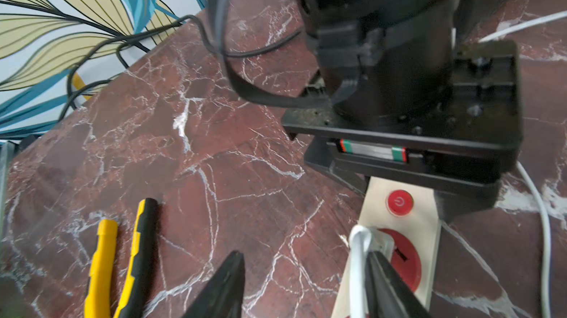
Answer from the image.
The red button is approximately 1.6 centimeters in width.
